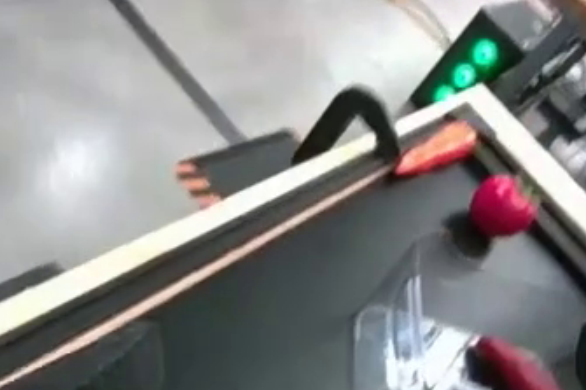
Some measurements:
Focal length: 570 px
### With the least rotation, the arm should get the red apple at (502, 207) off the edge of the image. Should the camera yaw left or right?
left

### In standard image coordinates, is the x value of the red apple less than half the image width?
no

